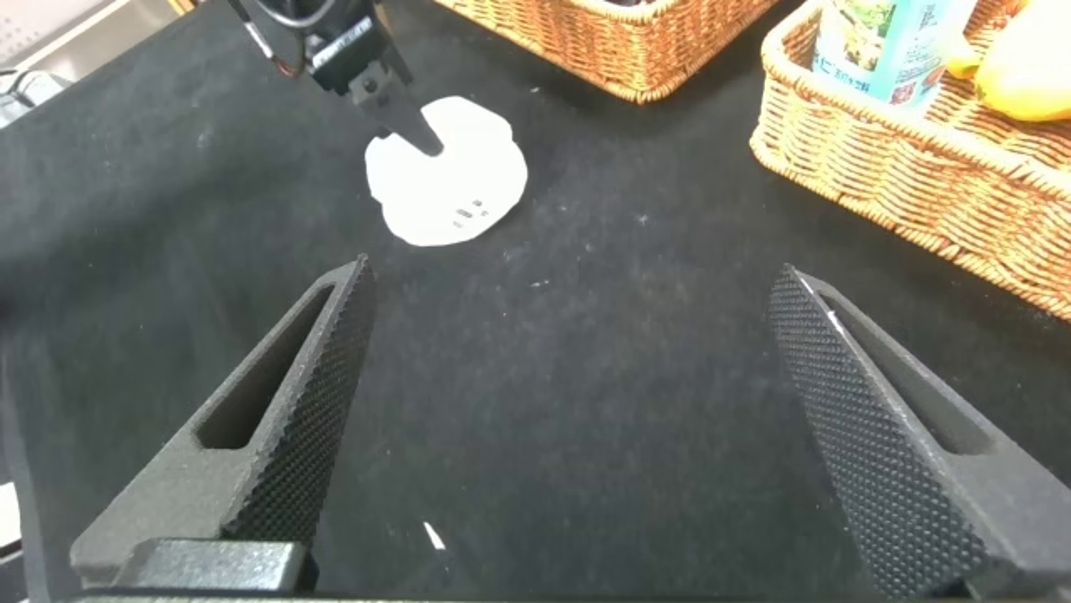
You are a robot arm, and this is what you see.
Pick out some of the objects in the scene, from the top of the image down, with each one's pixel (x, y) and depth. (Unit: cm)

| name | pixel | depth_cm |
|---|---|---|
| green and white container | [889, 51] | 25.7 |
| wicker basket | [643, 52] | 34.4 |
| yellow fruit | [963, 61] | 30.8 |
| yellow fruit | [1024, 74] | 27.3 |
| wicker basket | [981, 190] | 23.5 |

